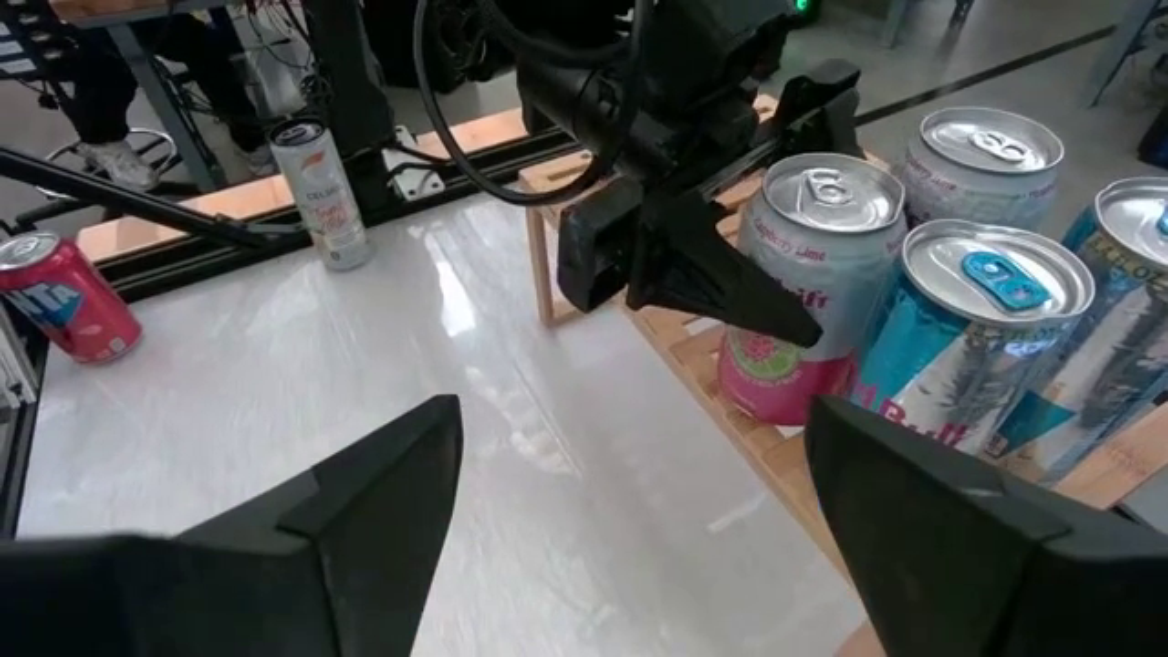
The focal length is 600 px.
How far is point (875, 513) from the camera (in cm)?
8.7
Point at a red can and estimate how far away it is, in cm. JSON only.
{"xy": [55, 285], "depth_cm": 52.1}
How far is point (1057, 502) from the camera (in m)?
0.069
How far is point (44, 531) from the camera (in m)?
0.466
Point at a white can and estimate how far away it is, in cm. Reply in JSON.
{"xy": [302, 139], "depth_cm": 58.2}
